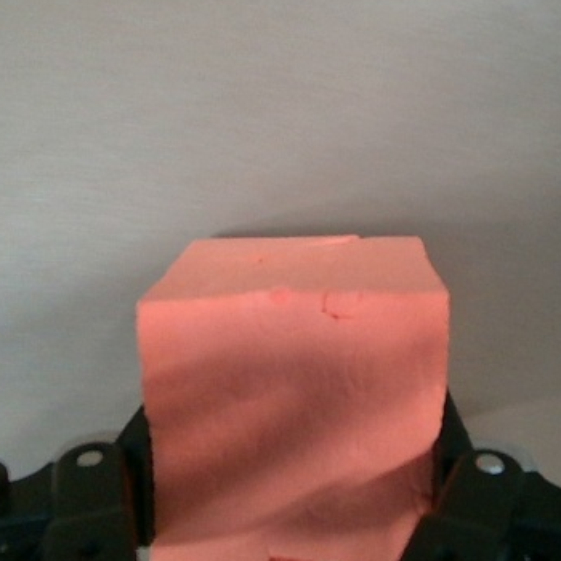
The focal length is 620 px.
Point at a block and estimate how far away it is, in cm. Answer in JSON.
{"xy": [294, 353], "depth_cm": 11.7}
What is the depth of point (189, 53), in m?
0.172
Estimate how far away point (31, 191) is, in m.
0.178
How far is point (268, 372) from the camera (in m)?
0.117
